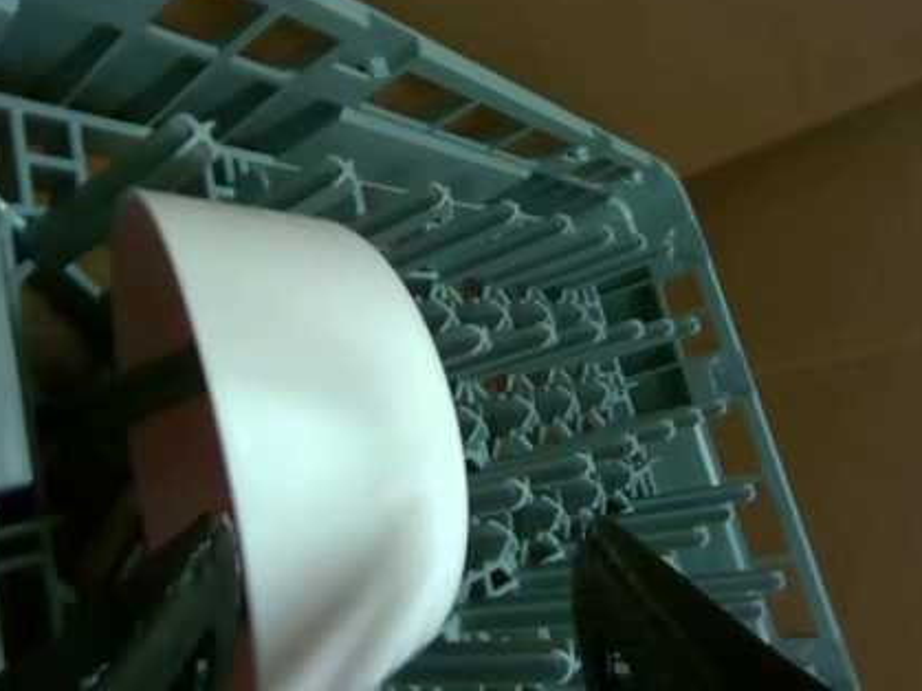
Query: Please say distance from gripper finger tip until the grey dish rack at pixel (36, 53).
Result: The fingertips are 17.0 cm from the grey dish rack.
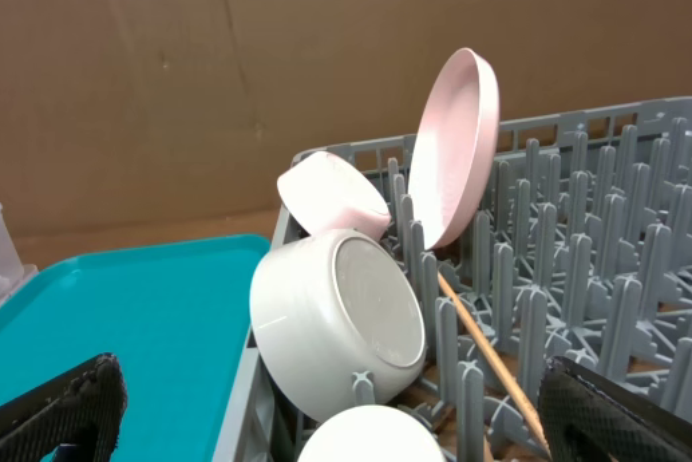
Query: Please say distance from gripper finger tip until the white bowl at pixel (335, 308).
Result: The fingertips are 12.3 cm from the white bowl at pixel (335, 308).
